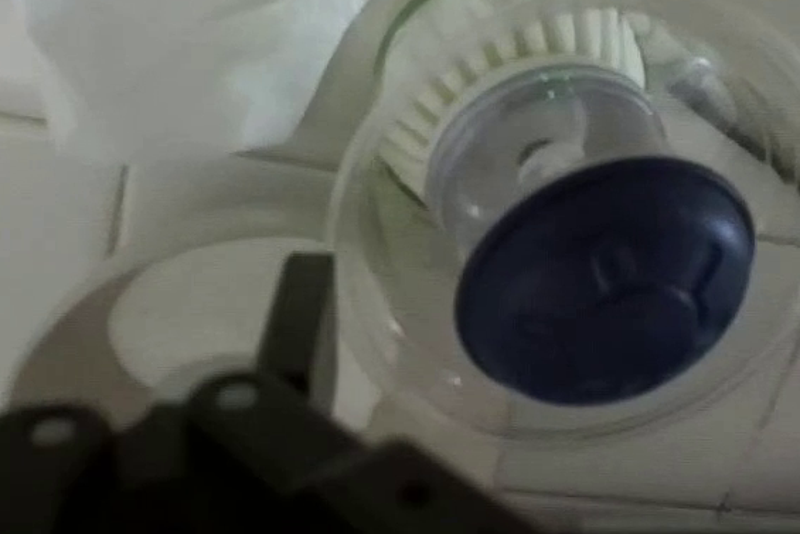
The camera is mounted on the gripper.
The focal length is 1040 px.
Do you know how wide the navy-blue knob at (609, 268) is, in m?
0.058 metres
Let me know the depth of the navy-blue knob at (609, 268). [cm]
18.3 centimetres
